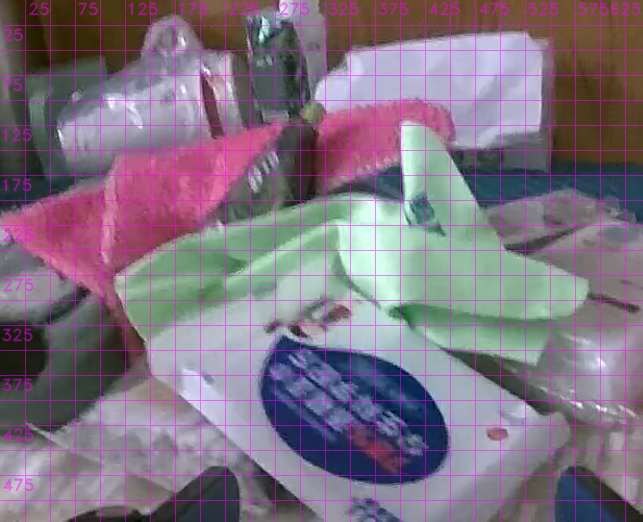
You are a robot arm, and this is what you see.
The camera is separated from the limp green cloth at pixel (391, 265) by 202 mm.
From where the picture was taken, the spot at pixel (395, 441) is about 179 mm away.
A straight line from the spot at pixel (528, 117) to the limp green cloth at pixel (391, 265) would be 247 mm long.
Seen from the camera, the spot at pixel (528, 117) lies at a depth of 407 mm.
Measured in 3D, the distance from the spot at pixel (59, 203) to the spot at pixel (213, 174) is 87 mm.
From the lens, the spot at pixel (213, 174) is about 340 mm away.
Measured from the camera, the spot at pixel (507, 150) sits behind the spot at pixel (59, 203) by 72 mm.
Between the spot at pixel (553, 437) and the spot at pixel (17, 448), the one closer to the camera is the spot at pixel (553, 437).
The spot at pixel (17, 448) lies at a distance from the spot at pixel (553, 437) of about 185 mm.
